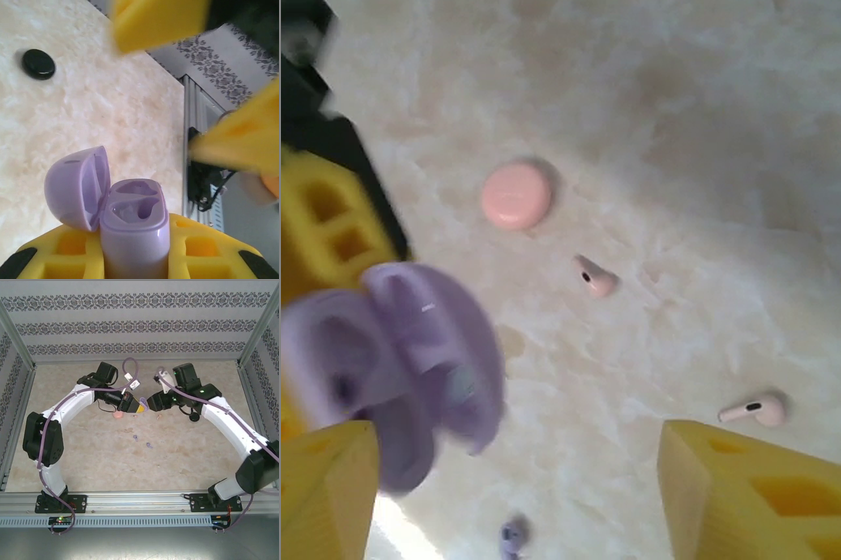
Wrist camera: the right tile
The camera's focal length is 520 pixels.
Q: How much more must the gripper move forward for its fingers to be level with the round pink case at <516, 194>?
A: About 0.260 m, forward only.
Q: displacement to the blurred case at <393, 365>, fingertip origin, gripper axes
A: It's 0.028 m to the left, 0.001 m up and 0.022 m forward.
